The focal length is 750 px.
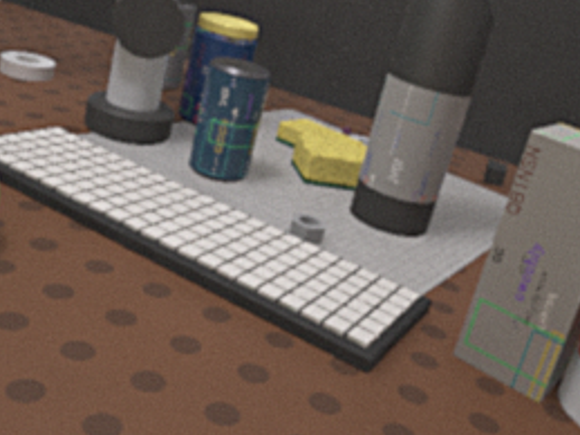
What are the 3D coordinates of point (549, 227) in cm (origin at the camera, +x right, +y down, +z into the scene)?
(18.0, 0.6, 51.7)

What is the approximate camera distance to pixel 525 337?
542mm

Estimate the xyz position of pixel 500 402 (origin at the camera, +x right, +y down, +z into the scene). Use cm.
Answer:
(14.7, 12.8, 53.4)

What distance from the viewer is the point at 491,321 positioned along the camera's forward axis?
21.86 inches

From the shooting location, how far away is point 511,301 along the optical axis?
543 mm

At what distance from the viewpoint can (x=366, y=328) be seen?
1.801ft

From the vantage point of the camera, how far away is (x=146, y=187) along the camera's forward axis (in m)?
0.698

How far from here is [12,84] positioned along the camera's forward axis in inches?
37.06

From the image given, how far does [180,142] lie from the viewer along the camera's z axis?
2.908ft

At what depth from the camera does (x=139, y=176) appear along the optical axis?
2.345ft
